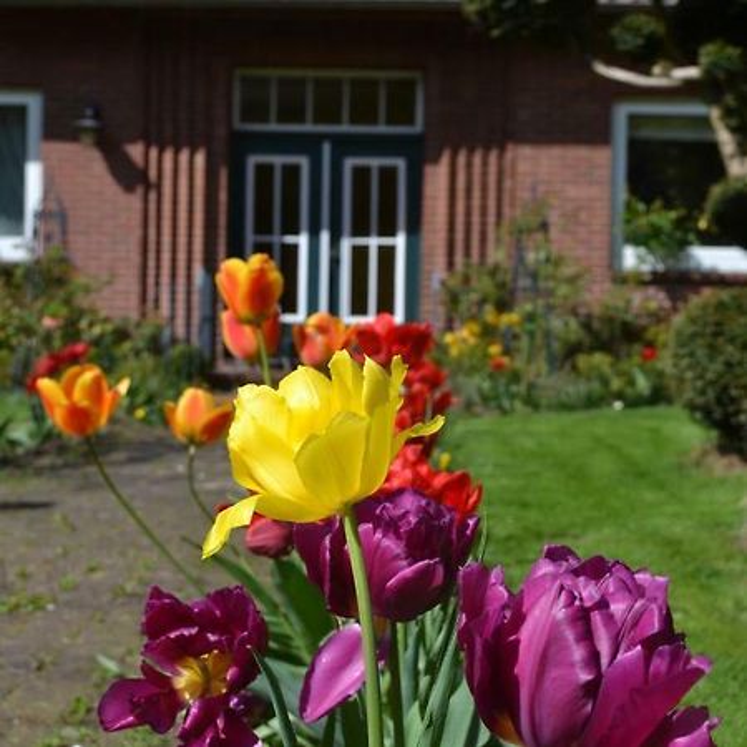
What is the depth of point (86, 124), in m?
14.30
